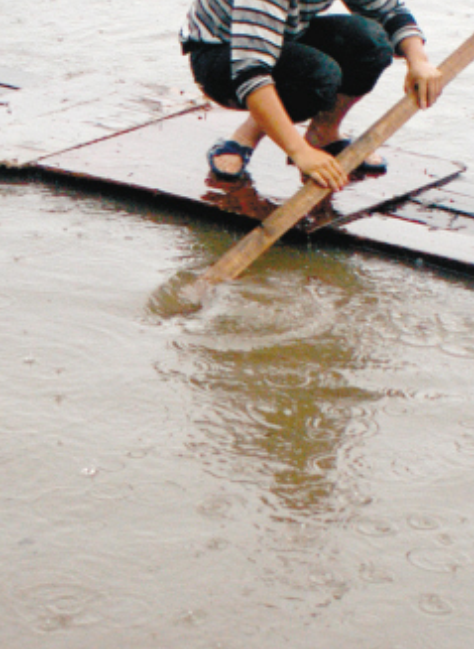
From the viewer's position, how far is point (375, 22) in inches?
173

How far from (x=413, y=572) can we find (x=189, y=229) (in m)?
1.73

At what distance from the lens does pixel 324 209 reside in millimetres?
4412

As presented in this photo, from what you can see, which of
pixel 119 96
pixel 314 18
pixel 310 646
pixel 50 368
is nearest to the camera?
pixel 310 646

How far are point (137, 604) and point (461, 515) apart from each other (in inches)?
29.2

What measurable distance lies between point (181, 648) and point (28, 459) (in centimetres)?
70

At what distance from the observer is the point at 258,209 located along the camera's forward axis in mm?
4348

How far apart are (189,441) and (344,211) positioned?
1.31 meters

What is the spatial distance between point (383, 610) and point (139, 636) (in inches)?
18.4

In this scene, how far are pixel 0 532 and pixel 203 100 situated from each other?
2564 millimetres

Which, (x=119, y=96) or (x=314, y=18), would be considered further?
(x=119, y=96)

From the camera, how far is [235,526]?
305 cm

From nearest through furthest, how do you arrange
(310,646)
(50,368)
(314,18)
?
(310,646)
(50,368)
(314,18)

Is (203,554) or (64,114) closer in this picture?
(203,554)

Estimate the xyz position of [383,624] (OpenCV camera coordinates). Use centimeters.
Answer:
(27, 55, 278)

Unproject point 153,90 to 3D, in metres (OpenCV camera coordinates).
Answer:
(-0.31, -0.86, 5.33)

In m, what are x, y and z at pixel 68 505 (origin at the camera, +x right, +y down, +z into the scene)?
(-0.35, 0.37, 3.08)

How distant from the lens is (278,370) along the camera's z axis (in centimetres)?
365

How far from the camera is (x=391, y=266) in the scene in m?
4.24

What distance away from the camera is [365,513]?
123 inches

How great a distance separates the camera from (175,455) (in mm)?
3278

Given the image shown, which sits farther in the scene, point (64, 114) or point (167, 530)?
point (64, 114)

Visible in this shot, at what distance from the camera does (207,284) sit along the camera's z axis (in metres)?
4.01
